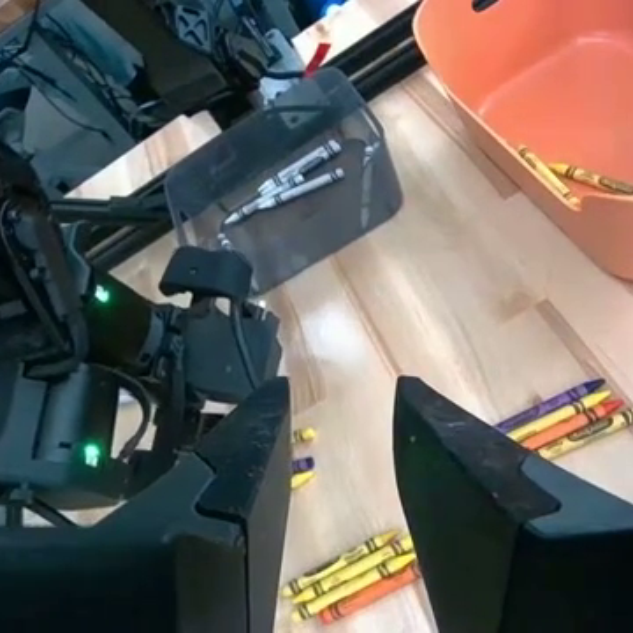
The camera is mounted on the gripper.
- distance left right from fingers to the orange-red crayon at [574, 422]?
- 161 mm to the right
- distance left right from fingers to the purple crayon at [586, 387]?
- 174 mm to the right
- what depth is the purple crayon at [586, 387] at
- ~365 mm
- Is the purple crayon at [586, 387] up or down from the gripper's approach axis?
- down
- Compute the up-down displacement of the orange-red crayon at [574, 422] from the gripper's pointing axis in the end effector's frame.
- 134 mm down
